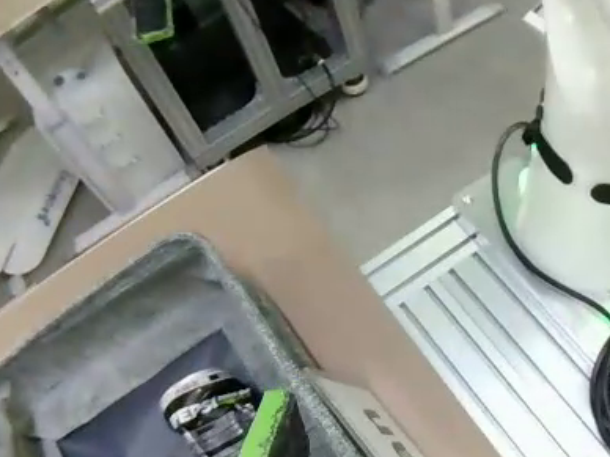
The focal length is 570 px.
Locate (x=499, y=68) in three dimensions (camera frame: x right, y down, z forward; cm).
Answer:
(57.5, -48.5, 159.6)

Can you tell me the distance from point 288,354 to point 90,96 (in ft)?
4.217

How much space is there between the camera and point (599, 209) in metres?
0.389

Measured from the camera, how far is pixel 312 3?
5.618 ft

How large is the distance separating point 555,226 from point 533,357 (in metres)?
0.123

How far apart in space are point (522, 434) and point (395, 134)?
1.193 metres

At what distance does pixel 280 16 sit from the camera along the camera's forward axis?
1605 millimetres

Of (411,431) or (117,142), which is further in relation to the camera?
(117,142)

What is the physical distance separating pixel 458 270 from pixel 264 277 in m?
0.209

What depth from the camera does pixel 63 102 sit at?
4.554 ft

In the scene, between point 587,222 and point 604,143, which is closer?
point 604,143

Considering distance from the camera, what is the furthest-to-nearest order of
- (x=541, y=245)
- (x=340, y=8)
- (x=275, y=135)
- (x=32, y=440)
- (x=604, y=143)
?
(x=275, y=135)
(x=340, y=8)
(x=541, y=245)
(x=32, y=440)
(x=604, y=143)

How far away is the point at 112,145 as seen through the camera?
4.920ft

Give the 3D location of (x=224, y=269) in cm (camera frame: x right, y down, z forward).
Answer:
(-5.0, 2.5, 34.5)

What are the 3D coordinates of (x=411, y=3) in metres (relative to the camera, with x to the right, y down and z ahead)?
(0.357, -0.785, 1.858)

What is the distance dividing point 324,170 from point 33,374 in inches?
47.81

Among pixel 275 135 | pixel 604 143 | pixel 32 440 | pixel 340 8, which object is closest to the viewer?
pixel 604 143

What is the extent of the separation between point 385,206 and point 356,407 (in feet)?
3.753

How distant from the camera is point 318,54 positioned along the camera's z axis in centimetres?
153.9

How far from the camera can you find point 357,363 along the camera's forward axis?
378 mm

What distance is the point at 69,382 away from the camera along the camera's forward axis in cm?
40.1

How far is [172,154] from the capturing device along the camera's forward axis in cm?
160.0

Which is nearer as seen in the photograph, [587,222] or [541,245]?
[587,222]
